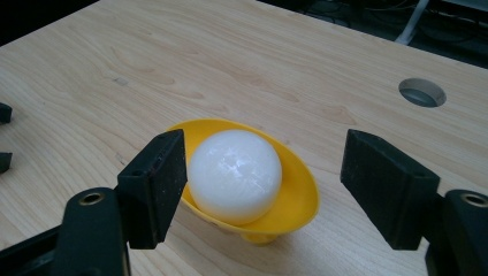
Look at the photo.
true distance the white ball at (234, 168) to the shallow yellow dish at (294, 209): 0.05 m
